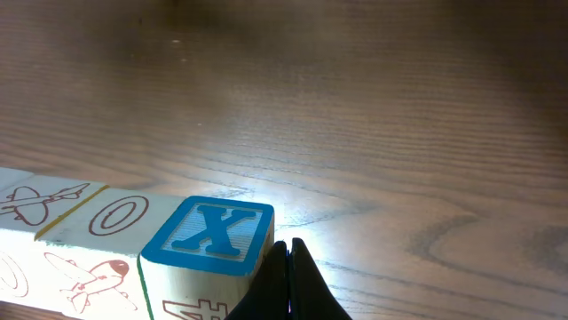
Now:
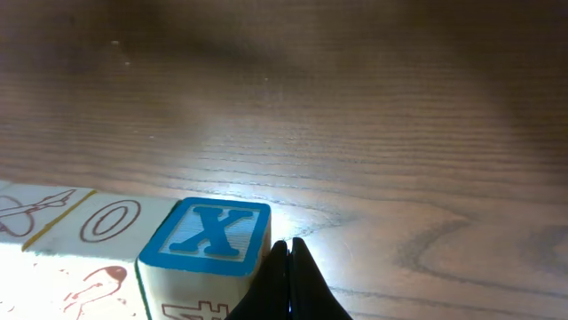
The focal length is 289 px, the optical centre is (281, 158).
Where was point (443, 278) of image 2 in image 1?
[450, 268]
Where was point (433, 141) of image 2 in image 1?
[449, 143]
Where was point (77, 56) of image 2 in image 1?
[141, 51]
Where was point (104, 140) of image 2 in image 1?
[158, 125]
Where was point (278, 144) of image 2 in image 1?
[309, 137]
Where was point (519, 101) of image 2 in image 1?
[532, 111]
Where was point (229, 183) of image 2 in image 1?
[263, 169]
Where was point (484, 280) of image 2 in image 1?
[488, 272]
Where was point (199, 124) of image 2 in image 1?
[240, 116]
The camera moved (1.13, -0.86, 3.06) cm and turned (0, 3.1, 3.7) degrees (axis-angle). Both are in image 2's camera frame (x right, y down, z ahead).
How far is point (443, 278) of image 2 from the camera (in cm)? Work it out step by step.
Same point in image 1: (450, 268)
Lens distortion: small
Without the rotation = (450, 268) rotated by (0, -3.1, -3.7) degrees = (436, 254)
Shift in y = 254 - 278 = -24 px
Pixels from centre = 254 - 158 = 96 px
Depth = (focal length * move down - pixels from centre * move ahead) / shift = (289 * (-0.86) - 96 * 3.06) / (-24) = (-248.54 - 293.76) / (-24) = -542.3 / (-24) = 22.6 cm
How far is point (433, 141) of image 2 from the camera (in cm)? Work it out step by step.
Same point in image 1: (449, 143)
Lens distortion: small
Without the rotation = (449, 143) rotated by (0, -3.1, -3.7) degrees = (427, 133)
Shift in y = 133 - 141 = -8 px, too small to triangulate
Depth by eye ~ 21.1 cm
